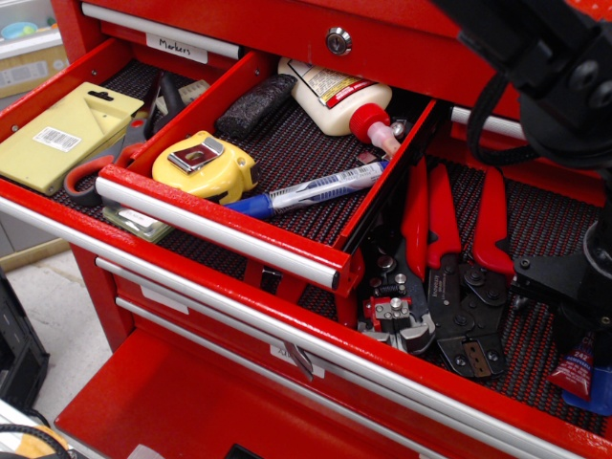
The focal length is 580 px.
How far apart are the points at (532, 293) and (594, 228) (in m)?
0.068
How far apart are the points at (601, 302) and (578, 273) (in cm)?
2.3
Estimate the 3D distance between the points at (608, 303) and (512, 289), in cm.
5.8
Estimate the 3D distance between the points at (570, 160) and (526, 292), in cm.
18.6
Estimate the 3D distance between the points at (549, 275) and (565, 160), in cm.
16.7
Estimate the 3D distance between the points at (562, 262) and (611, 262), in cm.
5.5
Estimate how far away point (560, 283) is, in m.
0.329
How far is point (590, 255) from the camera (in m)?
0.286
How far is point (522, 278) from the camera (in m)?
0.347
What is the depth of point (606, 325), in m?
0.337
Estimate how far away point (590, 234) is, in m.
0.293
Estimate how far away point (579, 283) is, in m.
0.327
